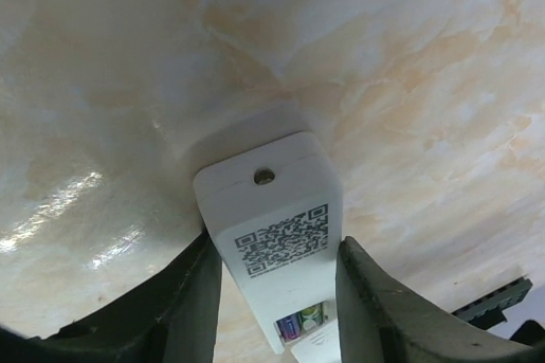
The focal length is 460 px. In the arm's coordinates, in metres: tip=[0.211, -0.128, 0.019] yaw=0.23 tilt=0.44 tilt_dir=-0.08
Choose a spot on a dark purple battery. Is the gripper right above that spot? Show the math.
Dark purple battery: pixel (288, 324)
Spot straight below the gripper: (275, 246)
Gap right in the picture ~ 0.002 m
Gap up in the picture ~ -0.061 m
Picture right, in the arm's axes = (cos(yaw), sin(yaw)) = (cos(0.23), sin(0.23)) = (0.974, 0.228)
Picture up, in the arm's axes = (-sin(yaw), cos(yaw)) = (-0.228, 0.974)
Move = gap right * picture right + gap up * picture up = 0.002 * (0.974, 0.228) + (-0.061) * (-0.228, 0.974) = (0.016, -0.059) m
Goal = tip + move = (0.211, -0.128) + (0.016, -0.059) = (0.227, -0.187) m
Distance to move = sqrt(0.016**2 + (-0.059)**2) = 0.061 m
Lined up (within 0.02 m)? 0.061 >= 0.02, so no
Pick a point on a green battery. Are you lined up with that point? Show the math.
Green battery: pixel (315, 316)
Spot straight below the gripper: (275, 246)
Gap right in the picture ~ 0.015 m
Gap up in the picture ~ -0.064 m
Picture right, in the arm's axes = (cos(yaw), sin(yaw)) = (cos(0.23), sin(0.23)) = (0.974, 0.228)
Picture up, in the arm's axes = (-sin(yaw), cos(yaw)) = (-0.228, 0.974)
Move = gap right * picture right + gap up * picture up = 0.015 * (0.974, 0.228) + (-0.064) * (-0.228, 0.974) = (0.029, -0.059) m
Goal = tip + move = (0.211, -0.128) + (0.029, -0.059) = (0.240, -0.187) m
Distance to move = sqrt(0.029**2 + (-0.059)**2) = 0.066 m
Lined up (within 0.02 m)? 0.066 >= 0.02, so no
